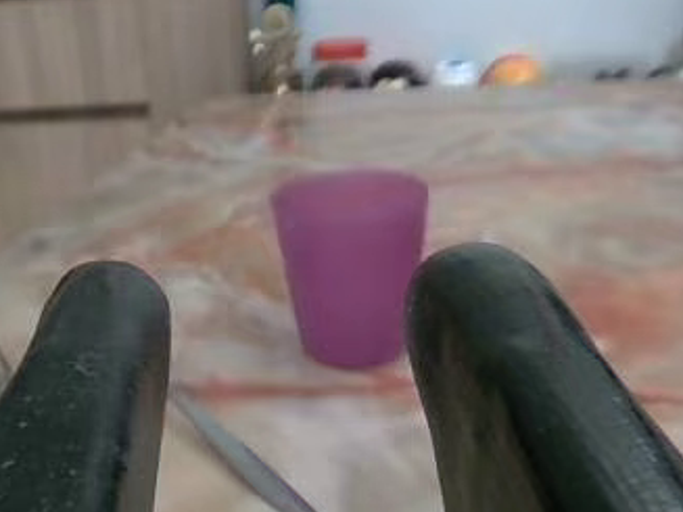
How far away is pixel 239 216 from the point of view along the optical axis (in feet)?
2.01

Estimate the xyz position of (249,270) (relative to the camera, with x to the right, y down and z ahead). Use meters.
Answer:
(-0.056, 0.009, 0.512)

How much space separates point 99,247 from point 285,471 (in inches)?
11.39

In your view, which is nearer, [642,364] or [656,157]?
[642,364]

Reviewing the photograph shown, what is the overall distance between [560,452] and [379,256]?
0.30m

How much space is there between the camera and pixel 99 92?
1079 millimetres

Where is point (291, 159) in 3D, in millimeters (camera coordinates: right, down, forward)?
(-45, -84, 747)

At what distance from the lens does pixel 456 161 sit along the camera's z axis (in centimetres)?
71.3

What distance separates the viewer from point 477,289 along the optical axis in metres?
0.10

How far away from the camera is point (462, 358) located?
8.9 centimetres

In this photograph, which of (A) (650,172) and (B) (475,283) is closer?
(B) (475,283)

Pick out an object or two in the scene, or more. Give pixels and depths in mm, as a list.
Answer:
- cup (347, 264): 369 mm

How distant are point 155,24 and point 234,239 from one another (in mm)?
629

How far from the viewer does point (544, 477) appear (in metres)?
0.07

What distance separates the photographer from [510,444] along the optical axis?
7.4 cm

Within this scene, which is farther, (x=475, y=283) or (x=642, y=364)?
(x=642, y=364)

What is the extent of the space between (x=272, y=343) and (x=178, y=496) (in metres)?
0.12

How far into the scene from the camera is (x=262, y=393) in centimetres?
38.0
